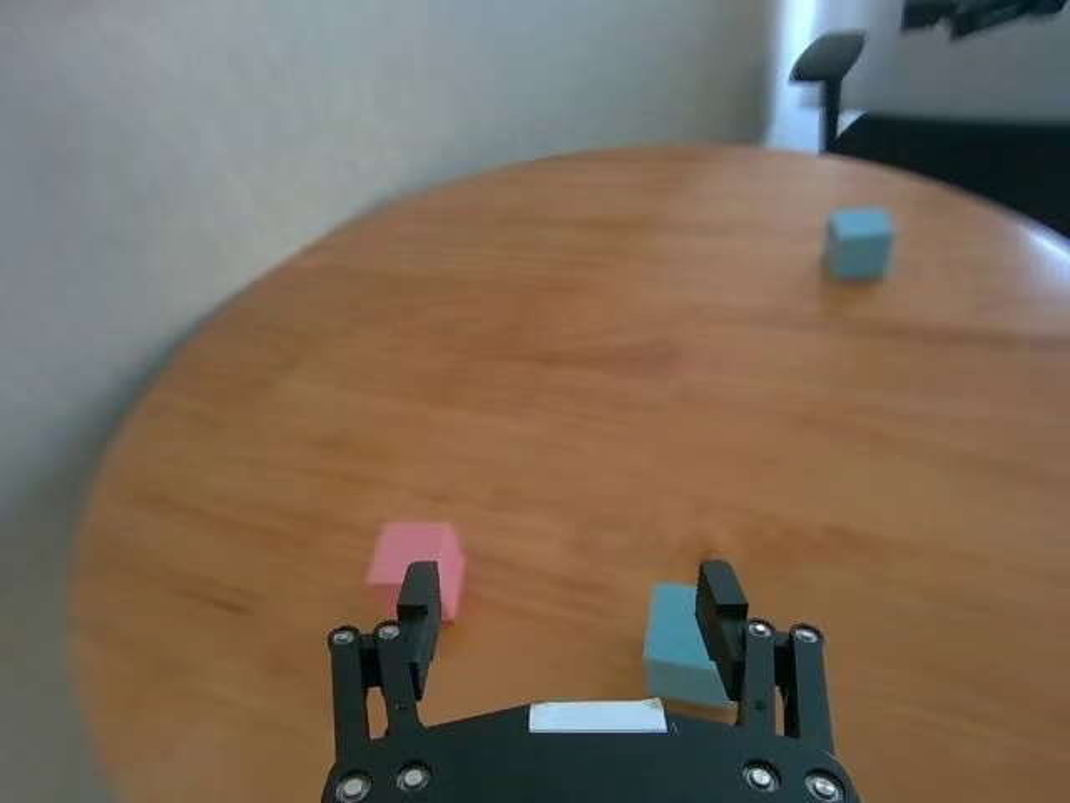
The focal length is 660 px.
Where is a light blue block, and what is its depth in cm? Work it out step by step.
Location: (860, 238)
Opposite edges: (860, 209), (860, 278)
Size in pixels = 278 − 209 = 69 px
Actual size ≈ 4.1 cm
Distance = focal length × actual size / size in pixels = 660 × 4.1 / 69 = 39.2 cm
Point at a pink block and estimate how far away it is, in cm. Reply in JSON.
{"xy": [407, 542], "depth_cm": 27.5}
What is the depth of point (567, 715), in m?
0.107
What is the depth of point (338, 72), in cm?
53.1
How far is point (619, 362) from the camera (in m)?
0.382
